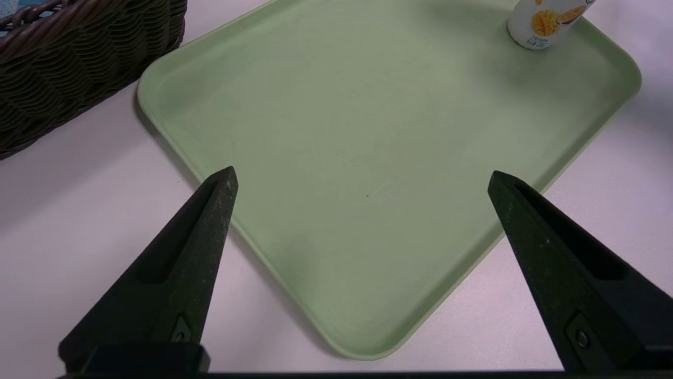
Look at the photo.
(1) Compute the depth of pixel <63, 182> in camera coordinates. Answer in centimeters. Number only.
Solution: 23.4
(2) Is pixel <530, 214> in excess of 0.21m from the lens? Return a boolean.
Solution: False
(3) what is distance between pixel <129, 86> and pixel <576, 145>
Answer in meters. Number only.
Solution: 0.375
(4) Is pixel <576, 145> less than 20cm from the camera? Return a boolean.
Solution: False
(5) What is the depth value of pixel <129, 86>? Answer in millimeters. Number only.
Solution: 265
